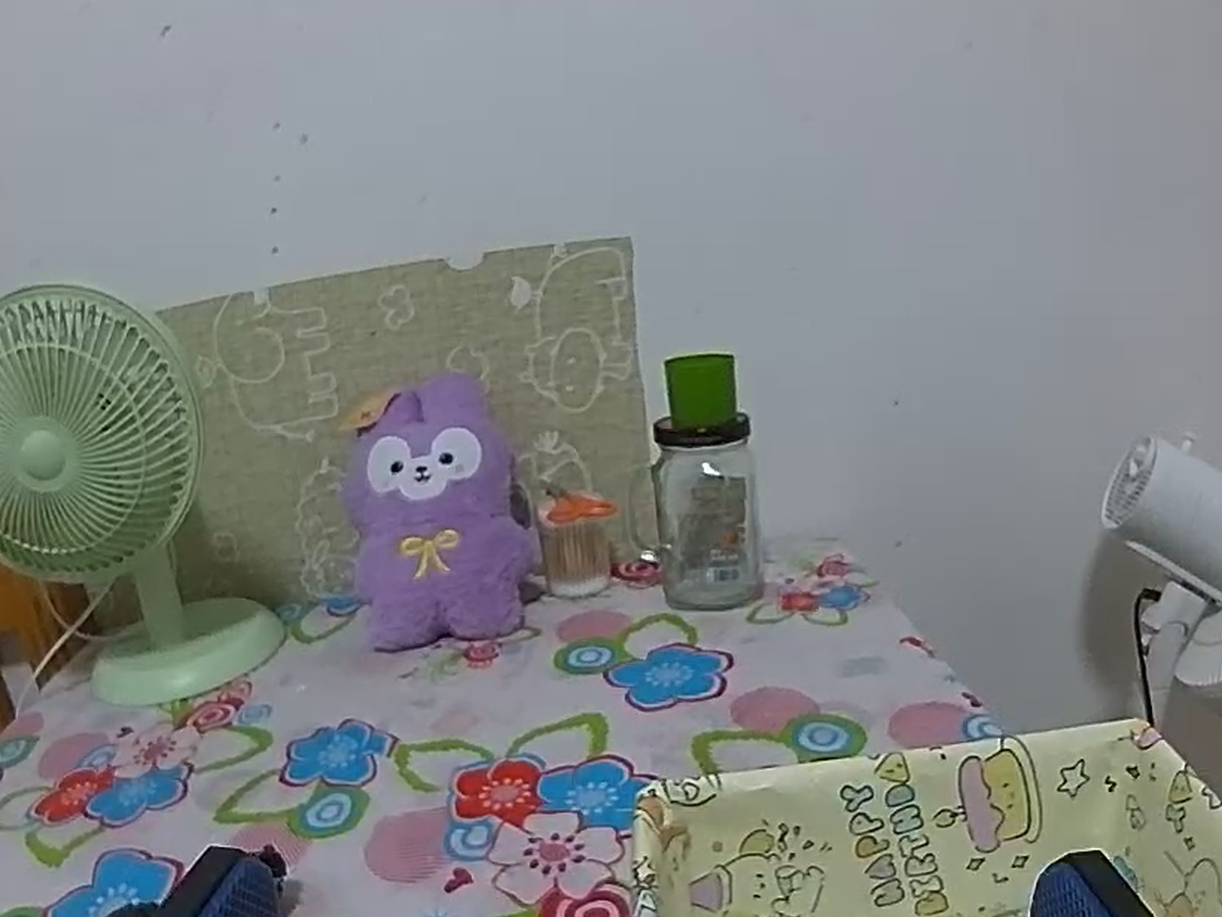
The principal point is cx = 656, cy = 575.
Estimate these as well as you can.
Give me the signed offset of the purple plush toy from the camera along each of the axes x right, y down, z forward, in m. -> (-0.158, -0.027, 0.671)
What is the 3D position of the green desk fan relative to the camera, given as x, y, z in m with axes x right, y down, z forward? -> (-0.388, -0.109, 0.514)
